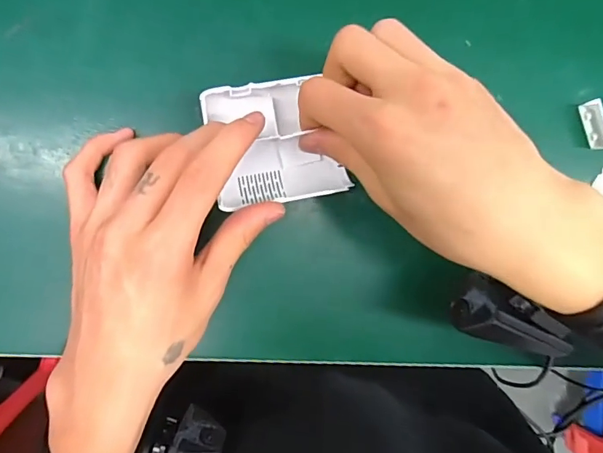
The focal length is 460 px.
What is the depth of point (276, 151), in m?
0.260
